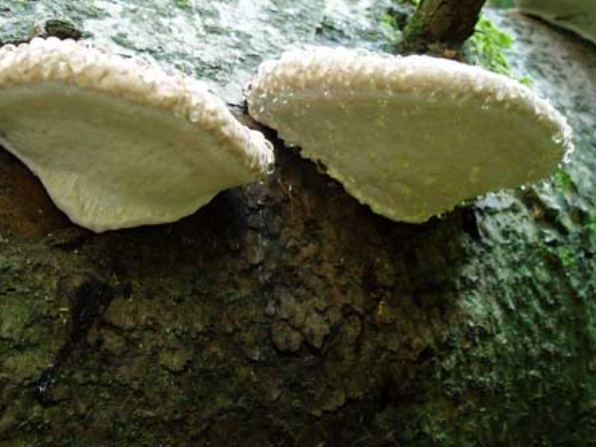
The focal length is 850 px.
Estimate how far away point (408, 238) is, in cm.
42.1
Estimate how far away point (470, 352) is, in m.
0.416
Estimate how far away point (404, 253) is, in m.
0.416
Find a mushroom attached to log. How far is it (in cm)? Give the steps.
Location: (410, 126)
Endpoints: (249, 97), (565, 153)
Span in the image = √((565 − 249)² + (153 − 97)²) = 321 px
True span ≈ 14.0 cm
Distance from the camera = focal length × true span ÷ span in the image = 850 × 14.0 ÷ 321 = 37.1 cm
